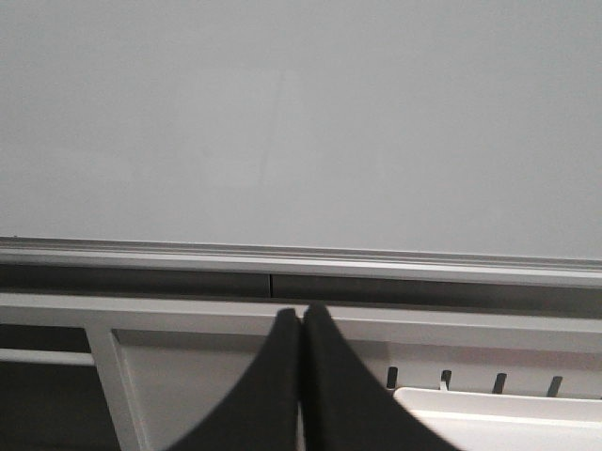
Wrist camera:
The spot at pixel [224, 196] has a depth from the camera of 28.8 centimeters.
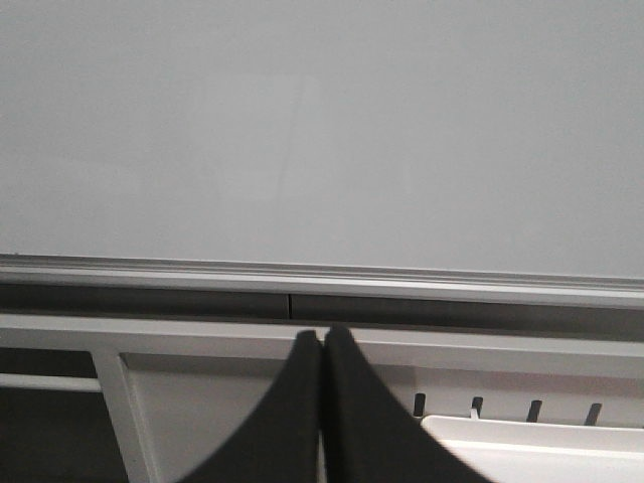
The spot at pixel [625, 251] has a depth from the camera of 28.4 centimeters.
